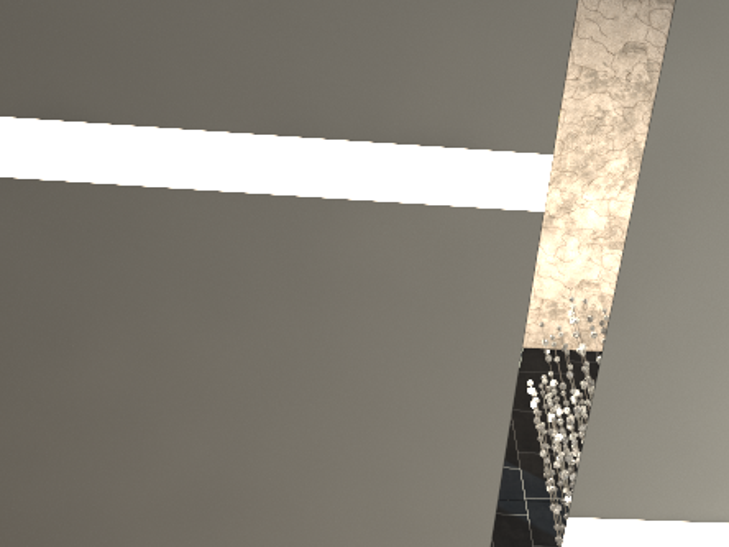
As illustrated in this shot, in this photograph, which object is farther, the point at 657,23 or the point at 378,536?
the point at 378,536

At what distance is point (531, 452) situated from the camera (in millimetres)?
5526

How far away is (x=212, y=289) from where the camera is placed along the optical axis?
515cm

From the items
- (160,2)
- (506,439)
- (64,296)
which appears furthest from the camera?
(506,439)

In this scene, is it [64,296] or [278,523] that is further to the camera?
[278,523]

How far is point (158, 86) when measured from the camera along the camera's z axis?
4796mm

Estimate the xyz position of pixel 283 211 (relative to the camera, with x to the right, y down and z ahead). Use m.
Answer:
(-0.27, -0.19, 5.01)

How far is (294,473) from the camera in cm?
555

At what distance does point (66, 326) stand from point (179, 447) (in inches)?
24.6

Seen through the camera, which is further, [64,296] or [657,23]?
[64,296]

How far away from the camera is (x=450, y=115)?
486 centimetres

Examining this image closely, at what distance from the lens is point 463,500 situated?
5.64 metres

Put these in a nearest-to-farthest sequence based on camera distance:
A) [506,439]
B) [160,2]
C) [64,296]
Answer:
[160,2]
[64,296]
[506,439]

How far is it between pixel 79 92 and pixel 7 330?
3.00ft

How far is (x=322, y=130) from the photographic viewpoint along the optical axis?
4.87 metres

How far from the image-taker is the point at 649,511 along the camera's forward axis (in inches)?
224

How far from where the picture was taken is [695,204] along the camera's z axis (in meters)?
5.02

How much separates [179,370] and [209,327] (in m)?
0.21

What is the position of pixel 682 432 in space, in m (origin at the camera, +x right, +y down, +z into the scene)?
(1.22, 0.58, 5.50)

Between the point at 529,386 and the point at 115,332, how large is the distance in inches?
59.3

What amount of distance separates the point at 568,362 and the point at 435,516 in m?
0.86

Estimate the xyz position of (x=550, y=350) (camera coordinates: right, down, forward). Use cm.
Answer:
(68, 27, 530)

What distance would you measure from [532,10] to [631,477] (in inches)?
72.8
